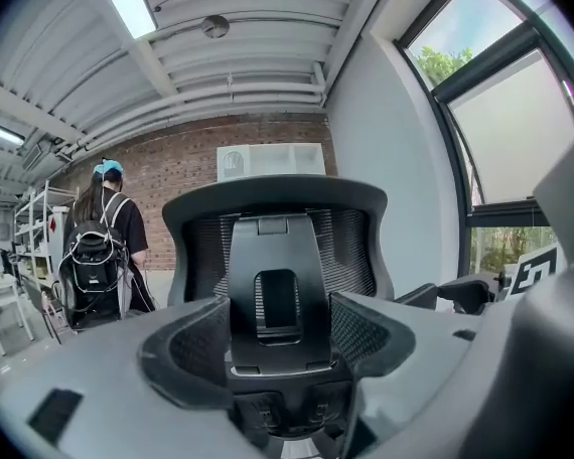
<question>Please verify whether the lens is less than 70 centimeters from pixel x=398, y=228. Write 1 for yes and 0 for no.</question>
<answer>0</answer>
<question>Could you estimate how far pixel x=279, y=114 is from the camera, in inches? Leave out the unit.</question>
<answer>64.9</answer>
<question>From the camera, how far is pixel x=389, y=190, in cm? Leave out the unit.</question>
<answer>105.1</answer>
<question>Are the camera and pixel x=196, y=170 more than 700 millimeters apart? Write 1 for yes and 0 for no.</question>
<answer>1</answer>
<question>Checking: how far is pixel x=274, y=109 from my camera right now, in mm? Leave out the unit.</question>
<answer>1582</answer>
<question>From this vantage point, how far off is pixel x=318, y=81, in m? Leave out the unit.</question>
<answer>1.220</answer>
